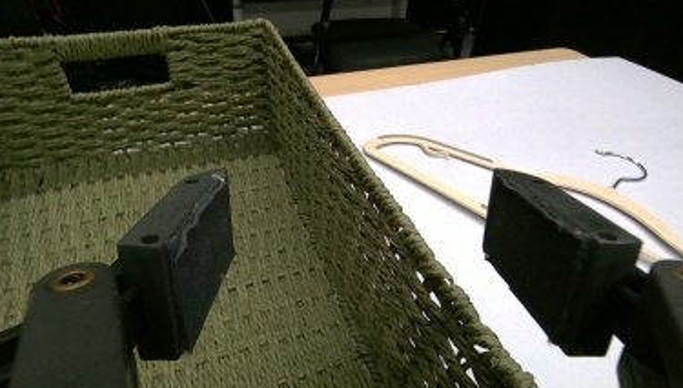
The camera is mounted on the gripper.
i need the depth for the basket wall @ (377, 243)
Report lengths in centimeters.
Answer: 19.1
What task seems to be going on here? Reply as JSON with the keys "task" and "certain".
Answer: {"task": "possibly gripping the rim of the green woven basket, with the open jaws on either side of it", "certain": false}
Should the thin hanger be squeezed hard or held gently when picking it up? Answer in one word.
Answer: Gently
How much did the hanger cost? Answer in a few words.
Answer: Can't tell from the photo.
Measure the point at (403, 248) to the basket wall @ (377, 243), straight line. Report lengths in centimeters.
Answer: 2.5
